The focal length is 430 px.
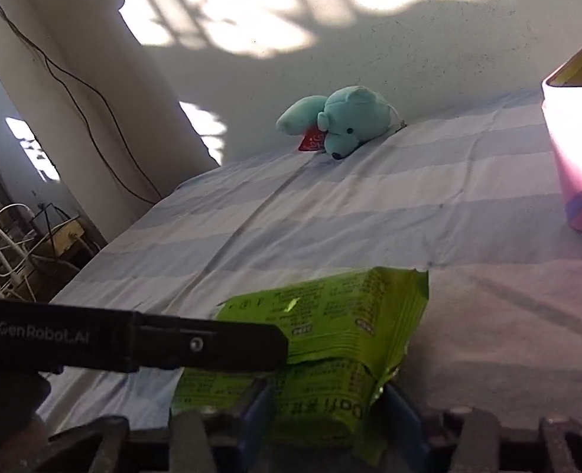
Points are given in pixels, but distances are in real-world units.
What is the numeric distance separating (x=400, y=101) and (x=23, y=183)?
843 mm

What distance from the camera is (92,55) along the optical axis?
2.339 ft

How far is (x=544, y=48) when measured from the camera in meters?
0.364

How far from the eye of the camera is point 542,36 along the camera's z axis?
35.7 cm

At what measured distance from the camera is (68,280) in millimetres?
759

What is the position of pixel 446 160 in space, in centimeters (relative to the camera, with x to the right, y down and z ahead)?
(11.5, -5.9, 31.4)

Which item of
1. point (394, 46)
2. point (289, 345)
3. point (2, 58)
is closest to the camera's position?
point (289, 345)

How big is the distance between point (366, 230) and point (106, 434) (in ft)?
0.732

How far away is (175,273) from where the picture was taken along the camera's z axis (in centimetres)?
38.3

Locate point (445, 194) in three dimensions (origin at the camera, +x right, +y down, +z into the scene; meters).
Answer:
(0.097, -0.028, 0.268)

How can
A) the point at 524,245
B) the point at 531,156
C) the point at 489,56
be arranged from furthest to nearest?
the point at 489,56 > the point at 531,156 > the point at 524,245

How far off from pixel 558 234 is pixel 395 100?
13.91 inches

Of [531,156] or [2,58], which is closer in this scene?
[531,156]

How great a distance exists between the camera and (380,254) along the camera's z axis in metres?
0.246

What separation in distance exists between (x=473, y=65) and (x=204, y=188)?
395mm

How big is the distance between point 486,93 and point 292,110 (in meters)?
0.209

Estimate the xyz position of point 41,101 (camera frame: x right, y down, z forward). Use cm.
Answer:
(-48.7, -27.4, 73.3)

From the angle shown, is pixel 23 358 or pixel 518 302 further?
pixel 518 302

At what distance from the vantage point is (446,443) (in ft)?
0.274

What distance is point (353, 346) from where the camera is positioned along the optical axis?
13.0 centimetres

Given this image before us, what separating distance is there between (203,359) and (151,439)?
0.059 m

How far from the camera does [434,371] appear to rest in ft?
0.512

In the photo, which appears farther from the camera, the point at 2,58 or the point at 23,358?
the point at 2,58
